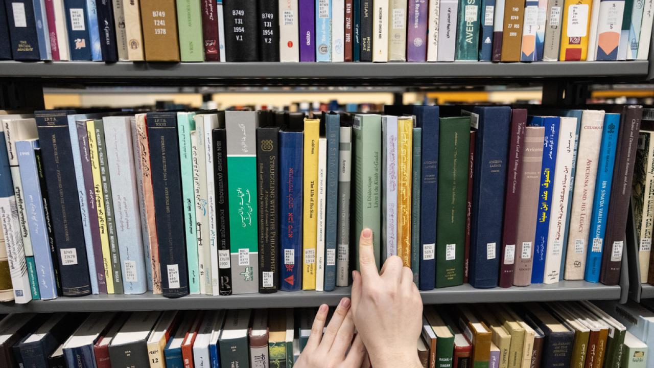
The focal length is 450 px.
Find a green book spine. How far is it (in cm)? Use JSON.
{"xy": [242, 200], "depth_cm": 59.8}
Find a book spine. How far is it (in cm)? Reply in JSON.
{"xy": [64, 201], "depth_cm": 59.2}
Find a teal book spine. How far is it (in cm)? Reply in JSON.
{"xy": [189, 198], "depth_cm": 59.9}
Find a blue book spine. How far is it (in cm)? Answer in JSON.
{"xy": [488, 194], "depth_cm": 61.2}
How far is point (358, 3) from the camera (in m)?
0.59
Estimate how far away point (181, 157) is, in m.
0.59
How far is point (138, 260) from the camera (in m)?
0.62
